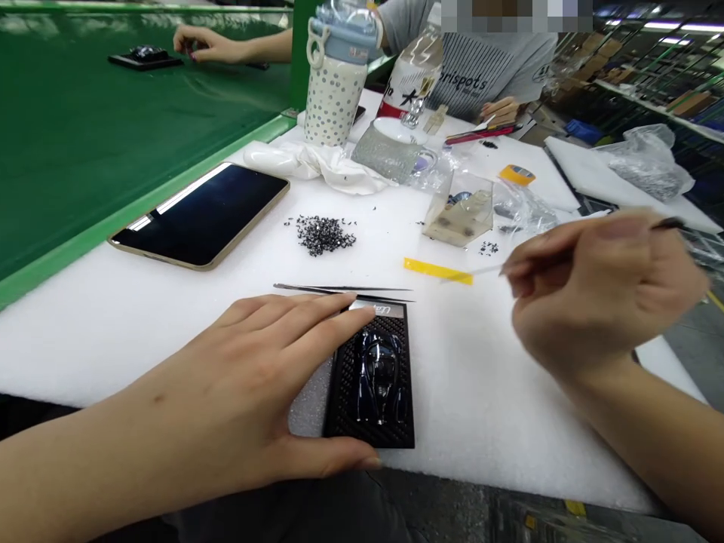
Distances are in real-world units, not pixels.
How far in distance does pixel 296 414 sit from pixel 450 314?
16.0cm

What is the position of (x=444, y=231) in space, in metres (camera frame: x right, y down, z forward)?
(0.096, -0.062, 0.281)

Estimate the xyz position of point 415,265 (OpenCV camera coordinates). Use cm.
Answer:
(5.7, -0.8, 25.6)

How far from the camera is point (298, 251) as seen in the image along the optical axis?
21.9 centimetres

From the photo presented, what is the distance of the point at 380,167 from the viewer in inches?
13.19

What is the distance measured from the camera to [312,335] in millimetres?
128

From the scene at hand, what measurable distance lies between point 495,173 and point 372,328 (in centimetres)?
50.6

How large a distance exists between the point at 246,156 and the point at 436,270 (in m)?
0.280

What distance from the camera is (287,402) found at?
113mm

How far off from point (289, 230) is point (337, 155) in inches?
6.93

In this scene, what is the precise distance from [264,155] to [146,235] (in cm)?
115.9

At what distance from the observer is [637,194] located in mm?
672

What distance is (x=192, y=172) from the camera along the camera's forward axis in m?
0.257

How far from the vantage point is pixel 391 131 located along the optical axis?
0.300 metres

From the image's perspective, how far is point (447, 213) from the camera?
269mm

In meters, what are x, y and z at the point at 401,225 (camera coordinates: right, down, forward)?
(0.048, -0.074, 0.289)

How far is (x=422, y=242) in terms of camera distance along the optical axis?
0.284 meters
